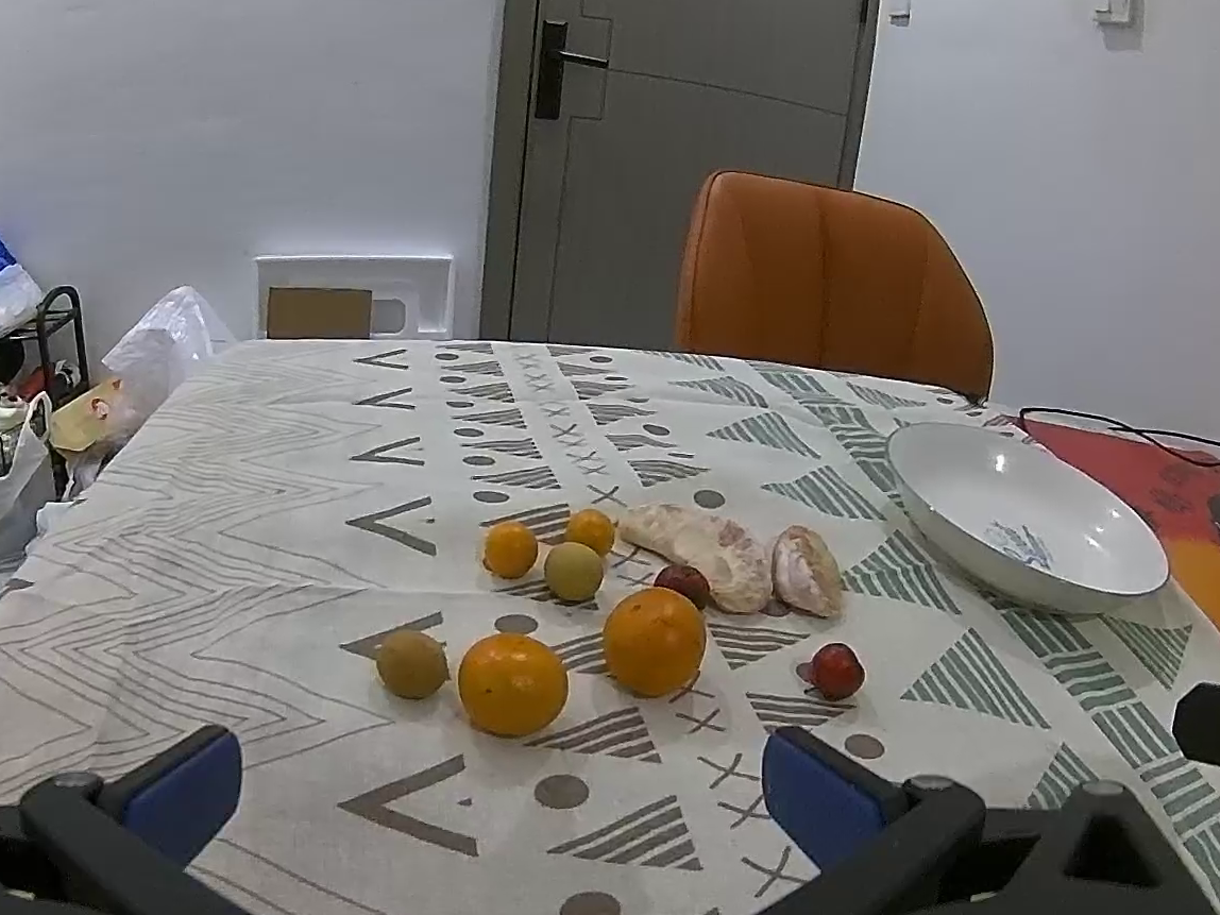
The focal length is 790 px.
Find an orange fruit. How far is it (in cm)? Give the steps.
Pixel: (510, 681)
Edges: (457, 685), (568, 685)
Apparent size = 568 - 457 = 111 px
Actual size: about 3.9 cm
Distance from the camera = focal length * actual size / apparent size = 790 * 3.9 / 111 = 27.8 cm
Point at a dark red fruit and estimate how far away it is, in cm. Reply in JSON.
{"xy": [834, 672], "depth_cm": 30.2}
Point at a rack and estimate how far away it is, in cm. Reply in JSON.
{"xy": [44, 326], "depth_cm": 153.7}
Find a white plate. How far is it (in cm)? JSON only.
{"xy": [1041, 532], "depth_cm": 44.7}
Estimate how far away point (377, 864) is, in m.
0.228
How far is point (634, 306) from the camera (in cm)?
184.0
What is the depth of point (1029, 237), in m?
1.112
